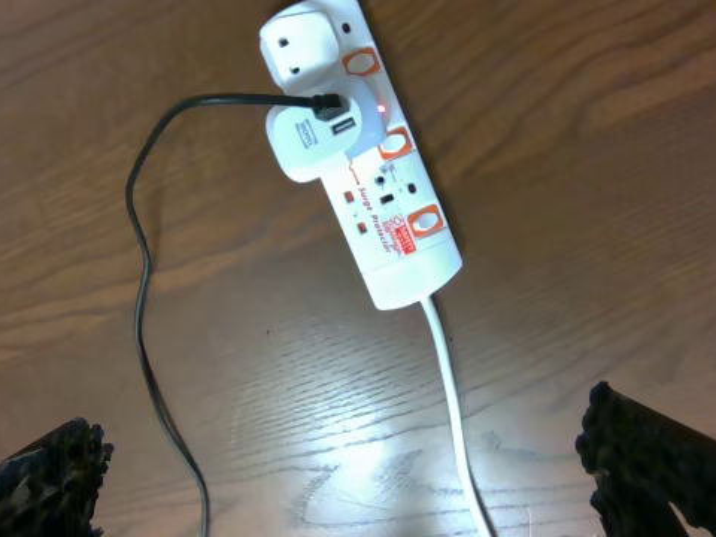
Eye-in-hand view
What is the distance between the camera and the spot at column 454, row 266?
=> 12.8 in
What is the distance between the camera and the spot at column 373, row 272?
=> 12.8 in
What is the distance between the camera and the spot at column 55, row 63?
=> 13.7 in
